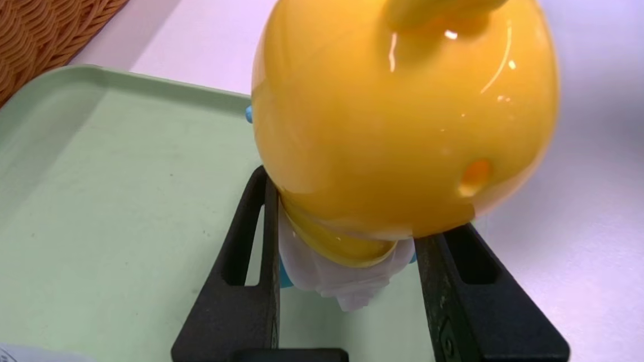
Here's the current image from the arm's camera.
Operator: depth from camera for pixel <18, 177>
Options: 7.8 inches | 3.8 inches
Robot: 7.8 inches
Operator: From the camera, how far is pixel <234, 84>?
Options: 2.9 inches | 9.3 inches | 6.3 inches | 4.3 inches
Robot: 9.3 inches
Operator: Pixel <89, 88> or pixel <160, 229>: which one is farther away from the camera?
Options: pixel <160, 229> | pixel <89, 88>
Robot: pixel <89, 88>
